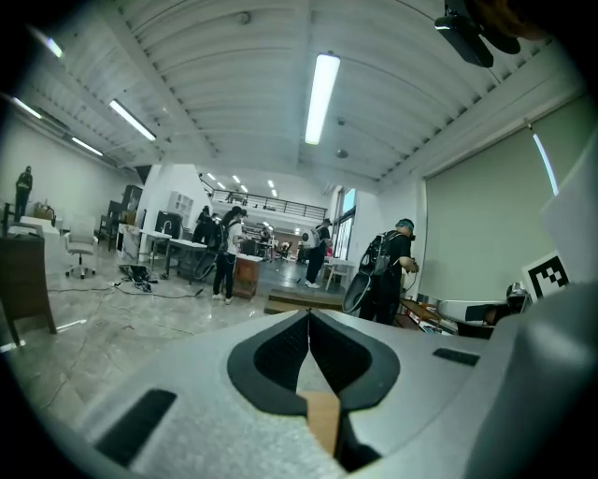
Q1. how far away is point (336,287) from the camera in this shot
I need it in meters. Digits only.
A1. 3.486

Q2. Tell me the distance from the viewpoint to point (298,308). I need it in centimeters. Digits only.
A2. 222.9

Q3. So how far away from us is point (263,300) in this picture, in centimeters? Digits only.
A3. 243.4

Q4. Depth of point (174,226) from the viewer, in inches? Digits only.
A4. 112.7

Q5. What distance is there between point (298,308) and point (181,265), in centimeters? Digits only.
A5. 269.0

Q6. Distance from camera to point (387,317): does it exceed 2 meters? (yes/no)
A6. no

